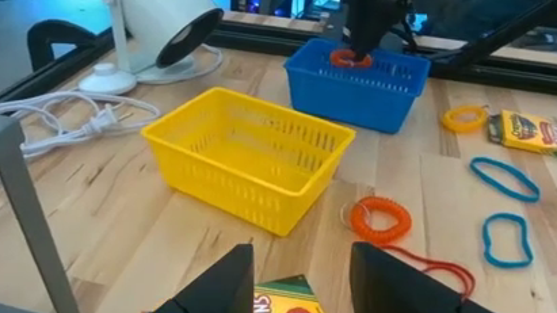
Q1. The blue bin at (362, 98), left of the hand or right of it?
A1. Right.

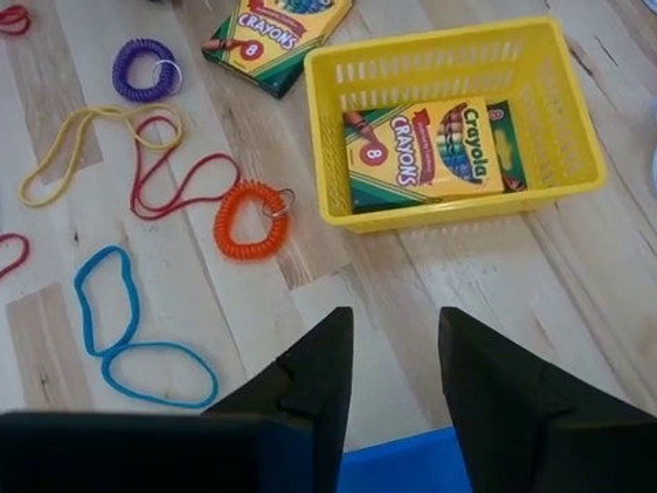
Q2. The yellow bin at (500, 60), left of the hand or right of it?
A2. Right.

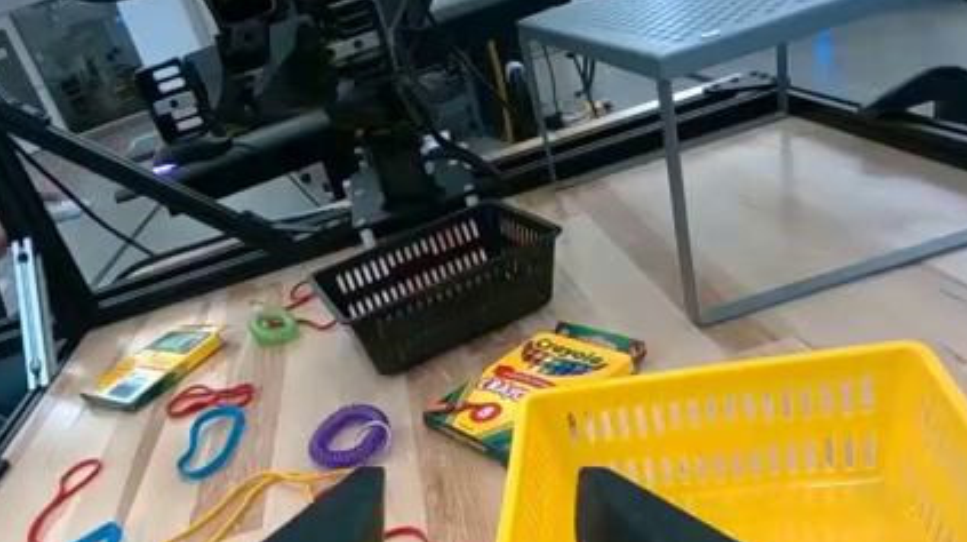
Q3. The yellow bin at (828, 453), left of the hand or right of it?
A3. Right.

